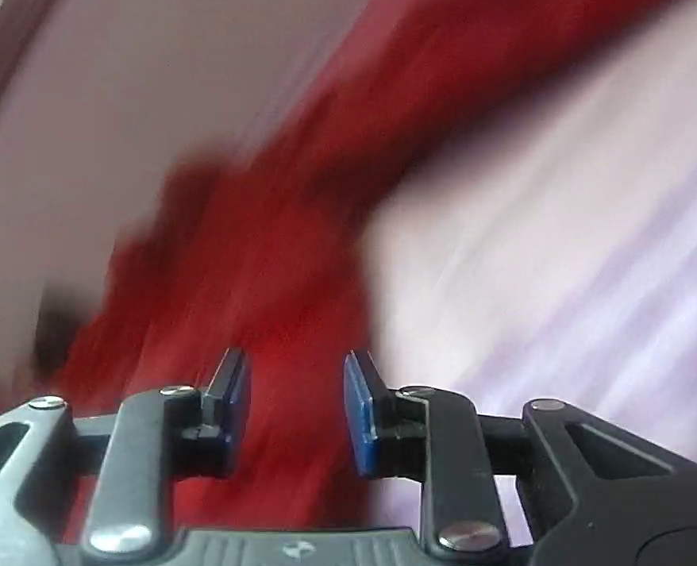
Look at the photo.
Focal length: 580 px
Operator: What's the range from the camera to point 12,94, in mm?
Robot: Depth: 700 millimeters.
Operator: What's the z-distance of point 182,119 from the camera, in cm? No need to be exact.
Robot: The camera is 74 centimeters from point 182,119.
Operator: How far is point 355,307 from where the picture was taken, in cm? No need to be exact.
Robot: It's 33 centimeters away.
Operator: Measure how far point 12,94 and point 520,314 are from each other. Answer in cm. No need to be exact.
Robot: 76 centimeters or so.
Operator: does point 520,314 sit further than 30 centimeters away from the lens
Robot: no
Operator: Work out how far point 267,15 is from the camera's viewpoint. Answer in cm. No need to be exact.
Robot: I'd say 66 centimeters.
